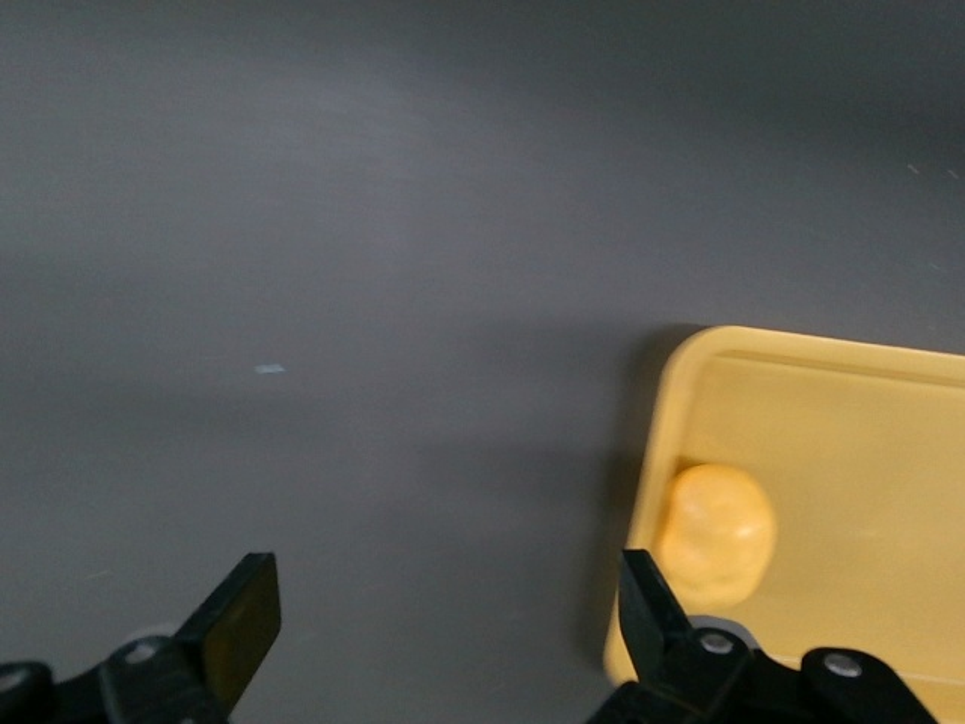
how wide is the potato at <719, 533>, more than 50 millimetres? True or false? True.
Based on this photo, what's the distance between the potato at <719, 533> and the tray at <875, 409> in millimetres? 133
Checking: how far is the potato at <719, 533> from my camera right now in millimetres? 347
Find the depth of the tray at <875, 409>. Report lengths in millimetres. 370
